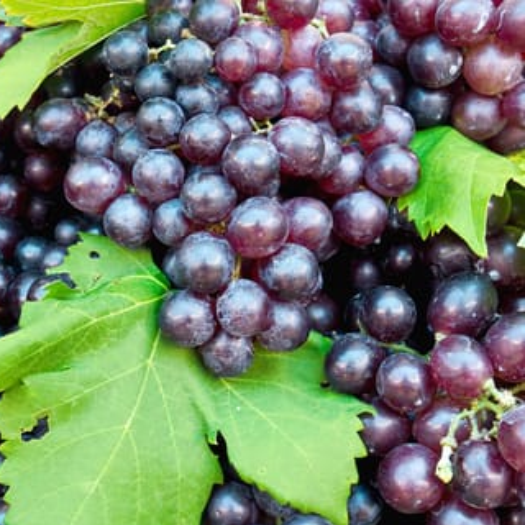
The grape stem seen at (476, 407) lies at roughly 38.5 centimetres from the camera.
